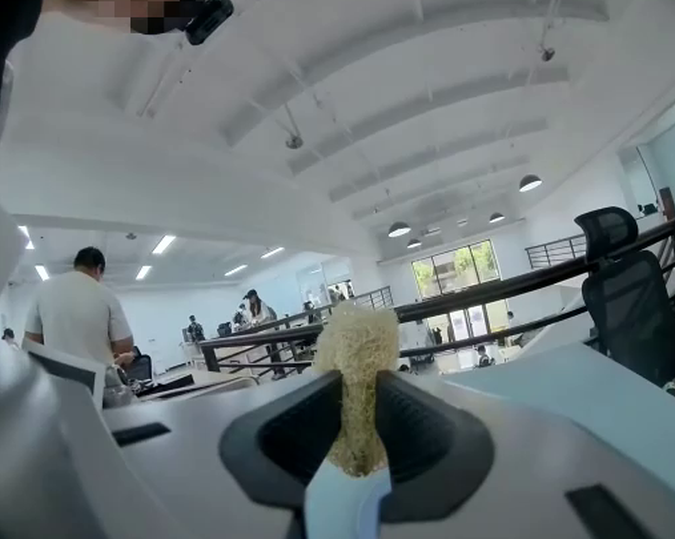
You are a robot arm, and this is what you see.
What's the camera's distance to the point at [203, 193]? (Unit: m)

2.185 meters

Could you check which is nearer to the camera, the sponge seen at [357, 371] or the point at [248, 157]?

the sponge seen at [357, 371]

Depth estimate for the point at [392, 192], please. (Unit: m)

5.549 meters

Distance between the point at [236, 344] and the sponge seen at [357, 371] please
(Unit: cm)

177.0 centimeters

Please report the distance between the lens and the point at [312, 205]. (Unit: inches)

183.8 inches

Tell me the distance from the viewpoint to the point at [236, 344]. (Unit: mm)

1539 millimeters

